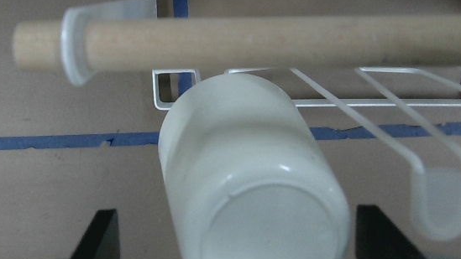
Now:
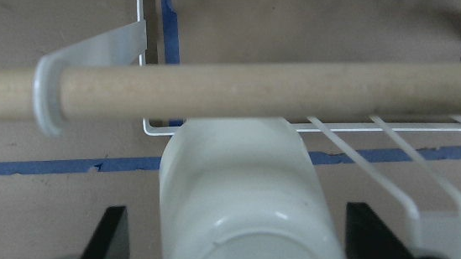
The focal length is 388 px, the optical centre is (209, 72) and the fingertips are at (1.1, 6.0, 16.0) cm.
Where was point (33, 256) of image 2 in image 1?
[46, 228]
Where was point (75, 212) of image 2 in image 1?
[88, 185]
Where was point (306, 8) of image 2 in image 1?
out of view
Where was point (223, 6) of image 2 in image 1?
out of view
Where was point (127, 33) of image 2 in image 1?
[139, 6]
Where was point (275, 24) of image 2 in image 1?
[284, 0]
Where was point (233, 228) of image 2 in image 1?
[245, 181]
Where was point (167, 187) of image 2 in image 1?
[173, 152]
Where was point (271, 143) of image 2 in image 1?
[274, 106]
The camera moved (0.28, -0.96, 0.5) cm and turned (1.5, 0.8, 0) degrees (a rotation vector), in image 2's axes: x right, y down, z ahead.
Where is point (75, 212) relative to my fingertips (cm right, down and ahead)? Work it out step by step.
Match in image 1: (88, 185)
Lens distortion: small
With the camera's turn undone = (88, 185) rotated by (-1.5, -0.8, 0) degrees = (81, 197)
Shift in y = 197 - 212 = -15 px
Pixels from centre = 197 - 72 = 125 px
Depth = (focal length * move down - pixels from centre * move ahead) / shift = (388 * (-0.96) - 125 * 0.5) / (-15) = (-372.48 - 62.5) / (-15) = -434.98 / (-15) = 29.0 cm
Right of the camera = (x - centre x) * depth / focal length = (75 - 209) * 29.0 / 388 = -10.0 cm
Down from the camera = (y - centre y) * depth / focal length = (212 - 72) * 29.0 / 388 = 10.5 cm
From the fingertips = (right, down, depth) - fingertips = (-10.0, 10.5, 29.0) - (1.1, 6.0, 16.0) = (-11.1, 4.5, 13.0) cm
Between the fingers? no
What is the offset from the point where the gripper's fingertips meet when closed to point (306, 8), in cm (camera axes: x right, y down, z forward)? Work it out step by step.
Match in image 1: out of view, so can't triangulate
Depth by eye ≈ 26.0 cm
Right of the camera = (x - centre x) * depth / focal length = (306 - 209) * 26.0 / 388 = 6.5 cm
Down from the camera = (y - centre y) * depth / focal length = (8 - 72) * 26.0 / 388 = -4.3 cm
From the fingertips = (right, down, depth) - fingertips = (6.5, -4.3, 26.0) - (1.1, 6.0, 16.0) = (5.4, -10.3, 10.0) cm
Between the fingers? no
